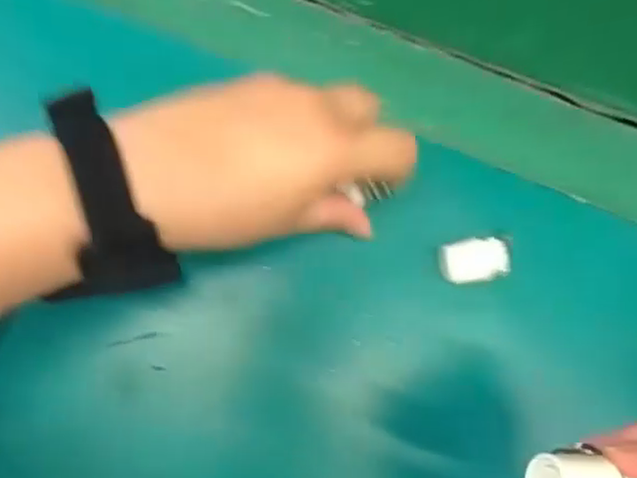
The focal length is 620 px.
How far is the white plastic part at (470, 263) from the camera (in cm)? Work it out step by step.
Edge pixels: (439, 266), (510, 256)
Physical size ≈ 3.7 cm
Size in pixels = √((510 - 439)² + (266 - 256)²) = 72 px
Depth = focal length × physical size / size in pixels = 620 × 3.7 / 72 = 31.9 cm
